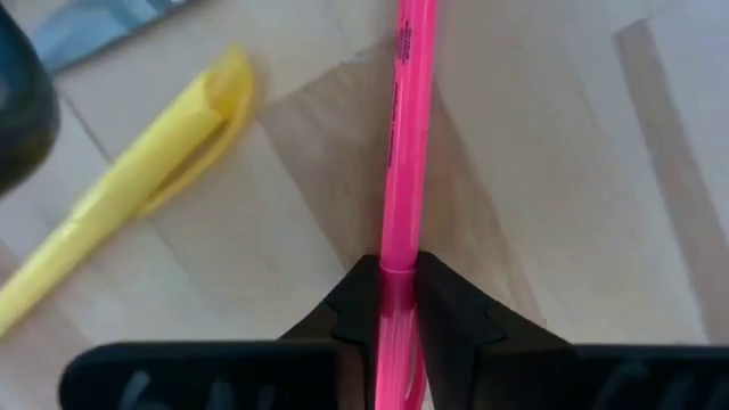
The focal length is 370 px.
Q1. Please tell me whether point (x=353, y=334) or the pink pen at (x=407, y=148) is farther from the camera.
1) point (x=353, y=334)
2) the pink pen at (x=407, y=148)
A1. 2

Q2. Let me know the depth of point (x=369, y=269).
1) 9 centimetres
2) 6 centimetres
A2. 1

Q3. Tell me the distance from the viewpoint to point (x=467, y=228).
1) 5 centimetres
2) 20 centimetres
3) 10 centimetres
A3. 3

Q4. camera to point (x=381, y=153) distance pls
1) 6 centimetres
2) 9 centimetres
A4. 2

Q5. How far does the camera sit from point (x=33, y=374)?
1) 11 centimetres
2) 6 centimetres
3) 2 centimetres
4) 3 centimetres
A5. 1

